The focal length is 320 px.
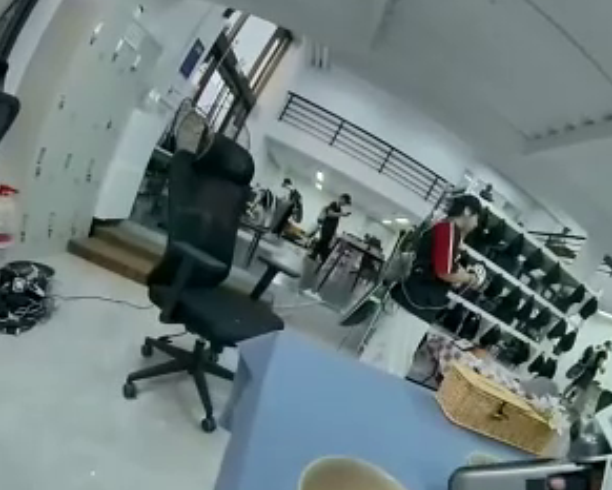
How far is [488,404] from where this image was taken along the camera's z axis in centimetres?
52.8

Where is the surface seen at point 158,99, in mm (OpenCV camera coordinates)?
(-1798, -1817, 3965)

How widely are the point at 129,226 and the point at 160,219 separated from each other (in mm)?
561

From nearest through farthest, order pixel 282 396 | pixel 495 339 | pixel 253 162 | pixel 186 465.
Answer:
pixel 282 396 → pixel 186 465 → pixel 253 162 → pixel 495 339

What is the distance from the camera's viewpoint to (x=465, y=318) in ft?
8.615

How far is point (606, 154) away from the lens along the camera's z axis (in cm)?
218.8

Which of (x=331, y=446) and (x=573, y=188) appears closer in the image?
(x=331, y=446)

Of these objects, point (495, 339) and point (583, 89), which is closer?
point (583, 89)

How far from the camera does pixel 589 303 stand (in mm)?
2505

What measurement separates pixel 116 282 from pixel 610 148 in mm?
4287

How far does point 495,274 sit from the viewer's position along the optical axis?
2.614m

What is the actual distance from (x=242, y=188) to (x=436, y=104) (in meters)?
2.663

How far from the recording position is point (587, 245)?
3.102 meters

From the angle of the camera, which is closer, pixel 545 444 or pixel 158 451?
pixel 545 444

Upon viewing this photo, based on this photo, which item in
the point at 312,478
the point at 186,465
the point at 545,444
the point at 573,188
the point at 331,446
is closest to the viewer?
the point at 312,478

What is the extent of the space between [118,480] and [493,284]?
9.958 ft

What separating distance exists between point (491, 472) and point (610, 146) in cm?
326.5

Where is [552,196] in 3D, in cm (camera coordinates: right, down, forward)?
(287.8, -78.7, 326.2)

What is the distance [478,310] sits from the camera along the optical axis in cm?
260.6

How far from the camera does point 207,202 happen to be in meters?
1.593

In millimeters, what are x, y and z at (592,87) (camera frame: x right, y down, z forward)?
(2000, -1390, 1851)

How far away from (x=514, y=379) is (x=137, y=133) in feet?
13.814

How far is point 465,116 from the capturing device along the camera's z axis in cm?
329.7
